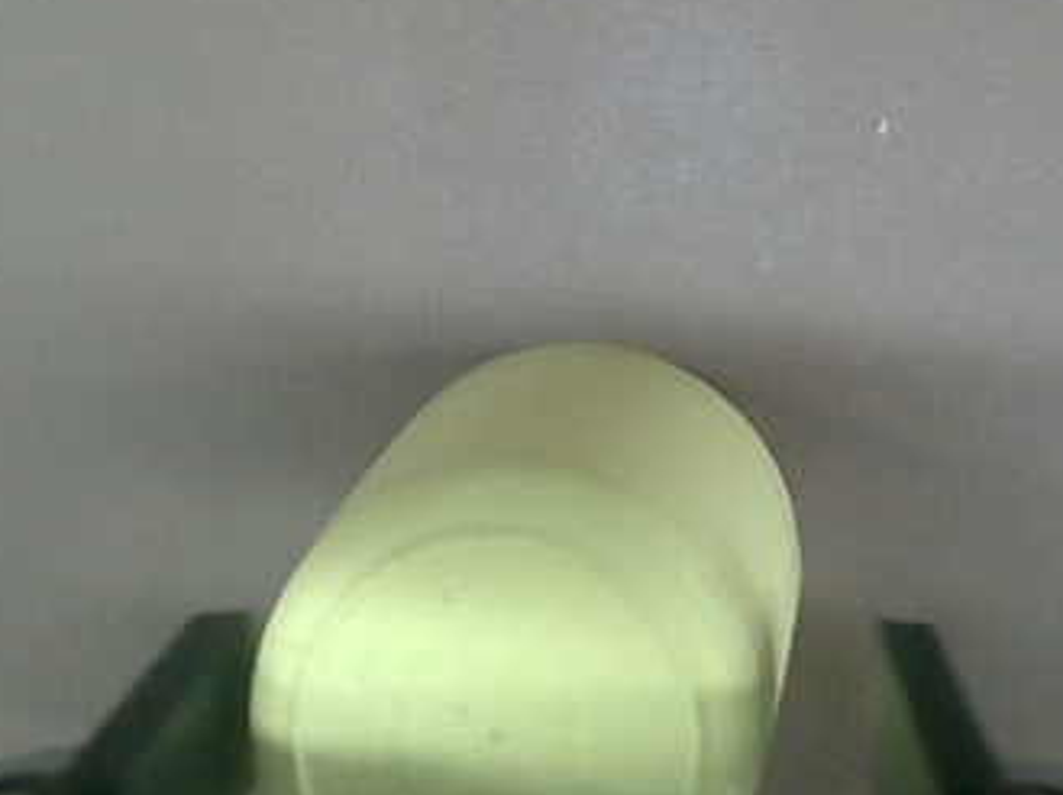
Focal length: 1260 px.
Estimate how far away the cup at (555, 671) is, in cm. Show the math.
Actual span ≈ 5.5 cm
Endpoints: (288, 582), (766, 742)
Apparent span = √((766 − 288)² + (742 − 582)²) = 504 px
Depth = focal length × actual span ÷ apparent span = 1260 × 5.5 ÷ 504 = 13.8 cm
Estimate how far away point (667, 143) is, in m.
0.216
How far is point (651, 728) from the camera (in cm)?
12.8
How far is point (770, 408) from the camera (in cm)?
21.3
